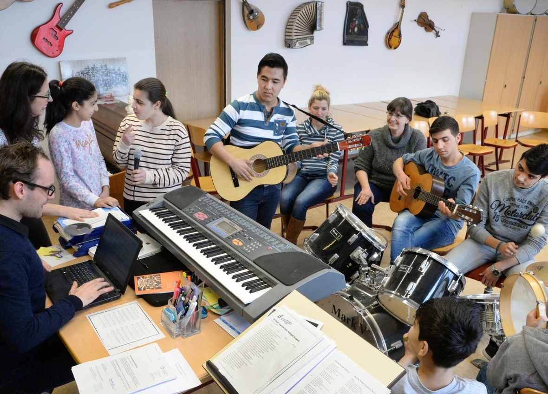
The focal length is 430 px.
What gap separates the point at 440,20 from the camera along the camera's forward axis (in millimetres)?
6730

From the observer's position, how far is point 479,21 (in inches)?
279

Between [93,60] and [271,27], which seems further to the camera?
[271,27]

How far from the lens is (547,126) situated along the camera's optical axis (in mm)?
5949

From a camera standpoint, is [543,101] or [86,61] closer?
[86,61]

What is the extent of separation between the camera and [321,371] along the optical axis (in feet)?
3.76

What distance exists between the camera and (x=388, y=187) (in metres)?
3.37

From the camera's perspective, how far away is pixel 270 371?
3.76 feet

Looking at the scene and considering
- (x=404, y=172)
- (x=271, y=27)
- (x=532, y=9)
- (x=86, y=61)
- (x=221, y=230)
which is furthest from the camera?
(x=532, y=9)

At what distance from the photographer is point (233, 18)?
185 inches

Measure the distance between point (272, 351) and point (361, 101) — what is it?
18.2ft

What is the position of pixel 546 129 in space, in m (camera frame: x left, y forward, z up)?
(-5.30, 8.36, 1.30)

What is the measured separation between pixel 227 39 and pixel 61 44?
176 centimetres

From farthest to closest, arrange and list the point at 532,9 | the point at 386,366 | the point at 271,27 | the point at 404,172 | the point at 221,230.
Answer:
the point at 532,9 > the point at 271,27 > the point at 404,172 > the point at 221,230 > the point at 386,366

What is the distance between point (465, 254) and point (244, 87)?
331cm

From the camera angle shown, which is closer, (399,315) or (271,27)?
(399,315)

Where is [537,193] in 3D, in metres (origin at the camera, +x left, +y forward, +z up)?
(-1.53, 2.50, 0.02)

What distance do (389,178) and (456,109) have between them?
131 inches

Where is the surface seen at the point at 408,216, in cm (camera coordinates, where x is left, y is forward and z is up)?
(-92, 295, -13)

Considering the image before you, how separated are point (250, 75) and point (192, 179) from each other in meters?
1.46

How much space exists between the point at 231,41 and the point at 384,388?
4343 mm

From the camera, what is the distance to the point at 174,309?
1.44 metres

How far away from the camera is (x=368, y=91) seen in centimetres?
630
